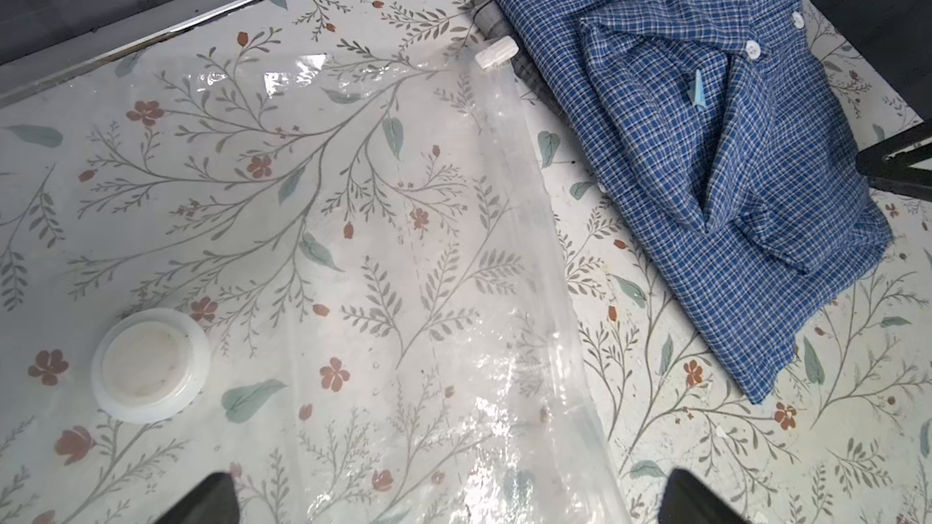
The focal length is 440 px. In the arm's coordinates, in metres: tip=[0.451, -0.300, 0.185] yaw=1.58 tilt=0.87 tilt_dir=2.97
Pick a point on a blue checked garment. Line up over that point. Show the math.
Blue checked garment: at (733, 184)
Spot straight below the gripper: (386, 454)
Offset right in the picture ~ 0.225 m
Offset up in the picture ~ 0.160 m
Picture right, in the arm's axes = (cos(yaw), sin(yaw)) = (cos(1.58), sin(1.58)) = (-0.009, 1.000)
Picture up, in the arm's axes = (-sin(yaw), cos(yaw)) = (-1.000, -0.009)
Move = offset right * picture right + offset up * picture up = 0.225 * (-0.009, 1.000) + 0.160 * (-1.000, -0.009) = (-0.162, 0.224) m
Goal = tip + move = (0.451, -0.300) + (-0.162, 0.224) = (0.289, -0.076) m
Length of the move = sqrt((-0.162)**2 + 0.224**2) = 0.276 m
Lined up to begin with (within 0.02 m)? 0.276 >= 0.02, so no
